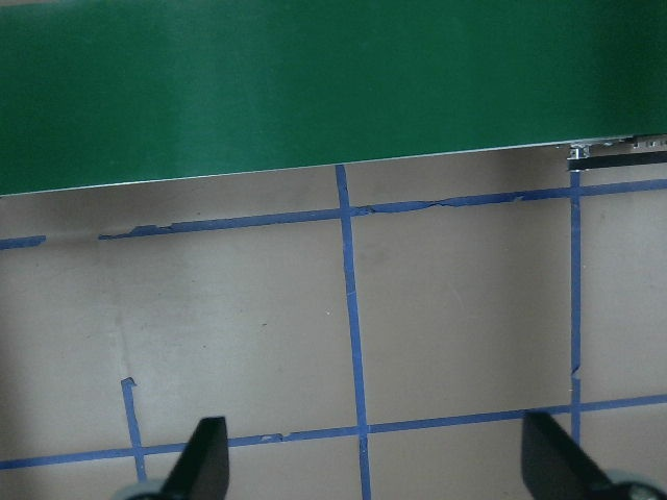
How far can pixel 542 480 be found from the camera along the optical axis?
0.429ft

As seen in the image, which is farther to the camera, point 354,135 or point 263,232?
point 263,232

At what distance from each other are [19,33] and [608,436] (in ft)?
2.358

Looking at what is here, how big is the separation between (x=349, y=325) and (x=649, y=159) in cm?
33.7

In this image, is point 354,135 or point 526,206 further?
point 526,206

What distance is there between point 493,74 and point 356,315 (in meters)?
0.272

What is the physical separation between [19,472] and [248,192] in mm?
413

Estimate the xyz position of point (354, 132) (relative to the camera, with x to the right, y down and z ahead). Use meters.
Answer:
(0.015, -0.100, 0.414)

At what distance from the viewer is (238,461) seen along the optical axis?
547 mm

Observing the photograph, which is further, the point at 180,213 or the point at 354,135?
the point at 180,213

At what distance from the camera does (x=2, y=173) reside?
0.411m

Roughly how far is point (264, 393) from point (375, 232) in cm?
21.7

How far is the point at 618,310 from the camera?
53.3 cm

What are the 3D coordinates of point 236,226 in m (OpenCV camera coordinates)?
(-0.106, -0.024, 0.503)

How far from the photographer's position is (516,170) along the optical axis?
0.503m

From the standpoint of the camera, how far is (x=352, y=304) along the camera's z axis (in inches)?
20.52

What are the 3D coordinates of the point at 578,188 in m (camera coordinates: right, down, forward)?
(0.255, -0.065, 0.509)

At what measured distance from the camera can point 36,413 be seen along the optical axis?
0.530m

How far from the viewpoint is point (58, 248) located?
50.0cm

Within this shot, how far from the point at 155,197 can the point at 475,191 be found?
1.088 feet

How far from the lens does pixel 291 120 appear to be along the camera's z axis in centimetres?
41.1
